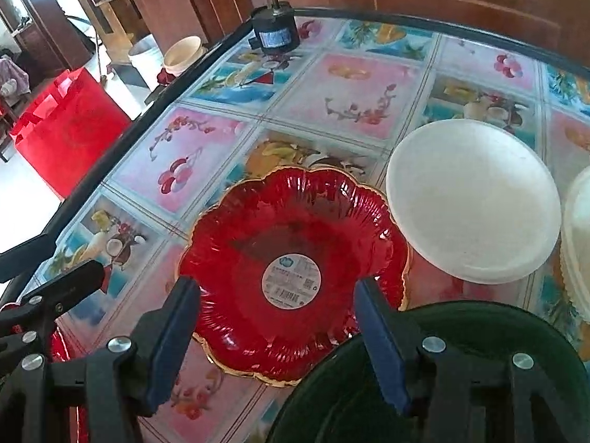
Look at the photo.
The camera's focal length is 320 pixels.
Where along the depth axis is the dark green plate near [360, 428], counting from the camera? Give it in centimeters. around 15.0 centimetres
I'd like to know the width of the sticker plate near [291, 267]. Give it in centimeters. around 4.4 centimetres
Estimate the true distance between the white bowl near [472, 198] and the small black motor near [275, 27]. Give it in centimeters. around 31.7 centimetres
